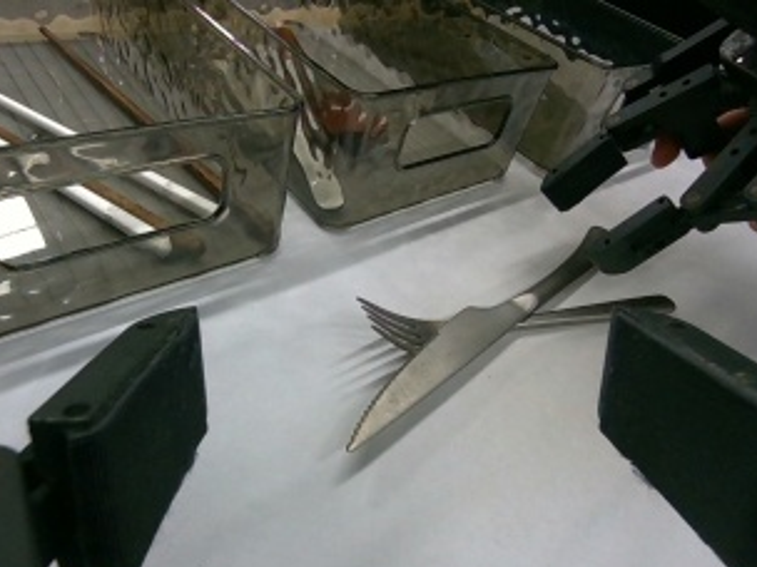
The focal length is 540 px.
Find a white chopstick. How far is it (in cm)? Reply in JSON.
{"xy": [190, 200], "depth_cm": 26.2}
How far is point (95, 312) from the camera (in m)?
0.21
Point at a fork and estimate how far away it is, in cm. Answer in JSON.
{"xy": [402, 329], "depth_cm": 23.9}
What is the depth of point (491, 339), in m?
0.24
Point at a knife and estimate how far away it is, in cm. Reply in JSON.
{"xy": [479, 324], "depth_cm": 24.2}
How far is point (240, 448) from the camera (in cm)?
18.8
